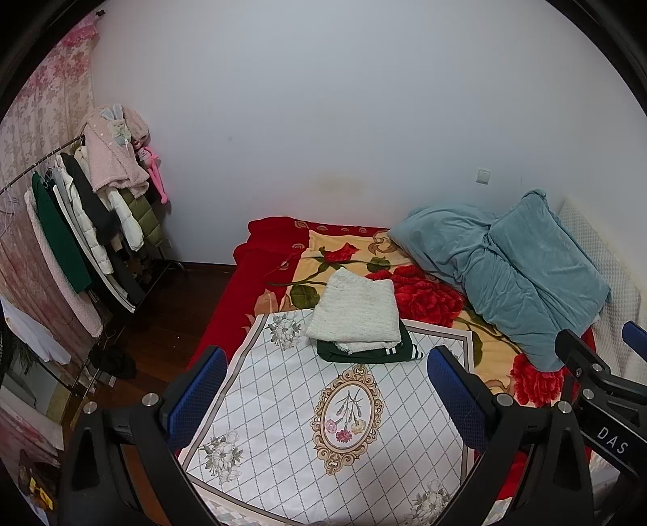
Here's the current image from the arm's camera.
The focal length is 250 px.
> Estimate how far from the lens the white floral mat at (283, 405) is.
65.5 cm
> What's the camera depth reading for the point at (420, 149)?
103.3 cm
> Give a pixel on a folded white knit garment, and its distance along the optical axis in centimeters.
(354, 310), 73.8 cm
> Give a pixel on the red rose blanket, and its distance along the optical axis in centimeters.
(425, 300), 94.9 cm
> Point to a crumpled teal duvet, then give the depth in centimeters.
(514, 267), 81.3 cm
